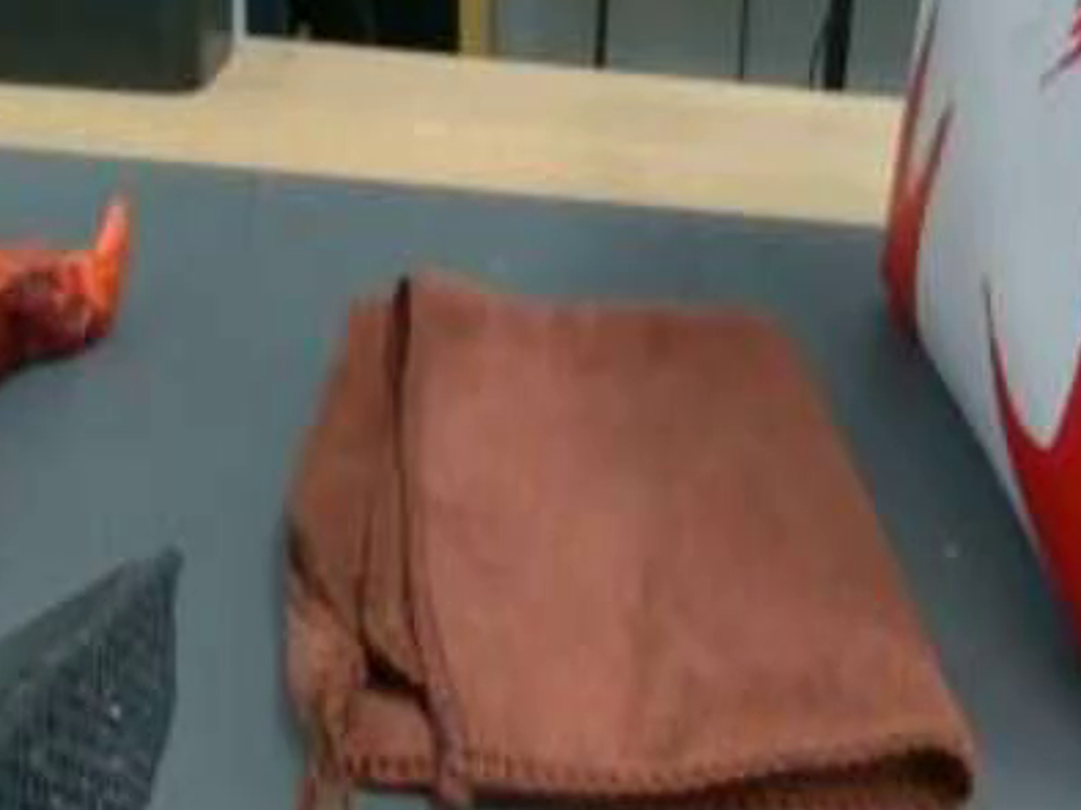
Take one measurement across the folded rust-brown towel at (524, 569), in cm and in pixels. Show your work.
Real span ≈ 16.5 cm
Opposite edges: (282, 601), (884, 524)
Apparent span = √((884 - 282)² + (601 - 524)²) = 607 px
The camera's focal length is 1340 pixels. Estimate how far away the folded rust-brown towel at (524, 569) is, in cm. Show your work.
Distance = focal length × real span / apparent span = 1340 × 16.5 / 607 = 36.4 cm
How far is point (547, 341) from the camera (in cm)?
45.7
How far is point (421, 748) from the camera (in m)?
0.294
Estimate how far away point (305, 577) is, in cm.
33.9
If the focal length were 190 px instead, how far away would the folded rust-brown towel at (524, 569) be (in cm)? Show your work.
Distance = focal length × real span / apparent span = 190 × 16.5 / 607 = 5.2 cm
